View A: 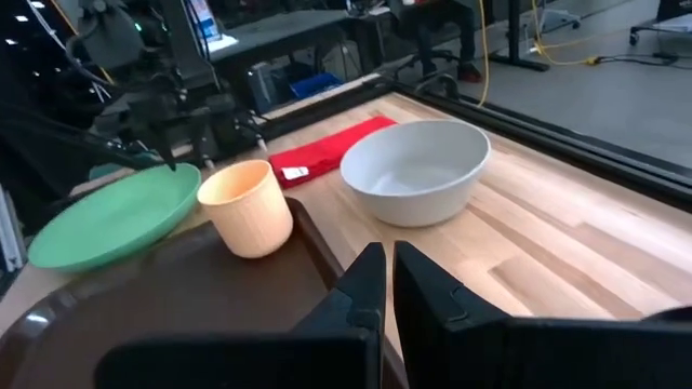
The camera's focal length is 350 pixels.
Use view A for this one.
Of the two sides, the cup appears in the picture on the left.
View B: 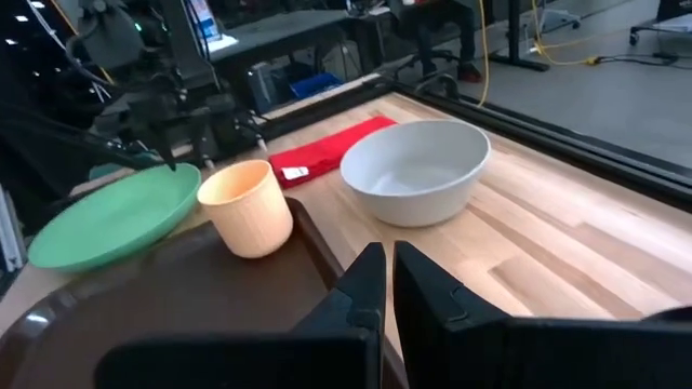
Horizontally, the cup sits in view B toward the left.
